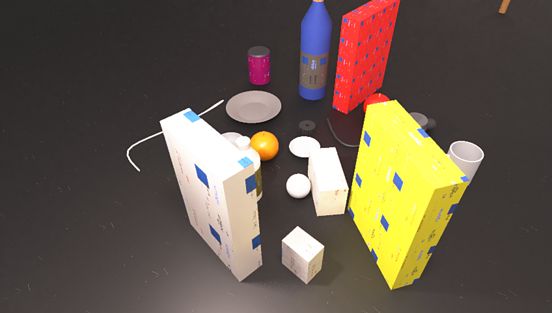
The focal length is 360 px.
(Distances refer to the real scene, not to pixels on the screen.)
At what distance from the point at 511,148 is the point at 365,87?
427 mm

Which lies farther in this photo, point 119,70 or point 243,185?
point 119,70

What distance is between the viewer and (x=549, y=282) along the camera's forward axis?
68.1 centimetres

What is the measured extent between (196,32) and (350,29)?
0.832m

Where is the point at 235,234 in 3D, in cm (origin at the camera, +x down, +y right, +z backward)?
(12.9, -6.7, -59.1)

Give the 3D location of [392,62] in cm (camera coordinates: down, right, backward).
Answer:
(-34.6, 42.7, -130.8)

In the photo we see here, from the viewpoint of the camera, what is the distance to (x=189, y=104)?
3.715 ft

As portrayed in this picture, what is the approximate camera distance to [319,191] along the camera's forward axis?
74.6 centimetres

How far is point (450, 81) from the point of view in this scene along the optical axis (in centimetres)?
120.7

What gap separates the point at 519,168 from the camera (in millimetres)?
903

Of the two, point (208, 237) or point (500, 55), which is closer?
point (208, 237)

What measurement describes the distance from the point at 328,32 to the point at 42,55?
1130 mm

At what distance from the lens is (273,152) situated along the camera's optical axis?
0.902 meters

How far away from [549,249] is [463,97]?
0.554 meters

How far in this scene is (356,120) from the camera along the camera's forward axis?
3.466 feet

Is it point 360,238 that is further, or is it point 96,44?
point 96,44

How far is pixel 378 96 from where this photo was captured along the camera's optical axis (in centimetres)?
102.1

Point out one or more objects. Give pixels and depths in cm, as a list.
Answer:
- bowl (303, 146): 97.2 cm
- box (302, 254): 64.1 cm
- gear (306, 127): 101.2 cm
